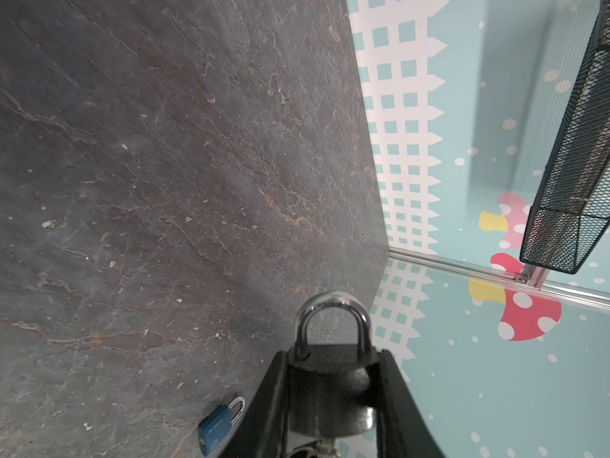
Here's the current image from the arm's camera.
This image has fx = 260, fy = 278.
- Camera-to-padlock at (x=332, y=388) range? Use a full sentence.
- Along the camera's viewing axis, the padlock at (x=332, y=388) is 7.8 cm out.
- The spot at pixel (x=407, y=50) is how far from the camera? Use a full sentence.
- From the viewpoint of this photo, the spot at pixel (x=407, y=50) is 46.4 cm away.
- How much further away from here is the spot at pixel (x=261, y=44) than the spot at pixel (x=166, y=187)? Use a full sentence.
- The extra depth of the spot at pixel (x=261, y=44) over the spot at pixel (x=166, y=187) is 5.6 cm.
- What's the length of the vector from the spot at pixel (x=469, y=314) to the padlock at (x=332, y=388)? Use a full sentence.
- The 3D distance between the spot at pixel (x=469, y=314) and the padlock at (x=332, y=388) comes to 84.5 cm.
- Which object, the spot at pixel (x=469, y=314) or the spot at pixel (x=534, y=31), has more distance to the camera? Use a full sentence.
- Looking at the spot at pixel (x=469, y=314) and the spot at pixel (x=534, y=31), the one further back is the spot at pixel (x=469, y=314).
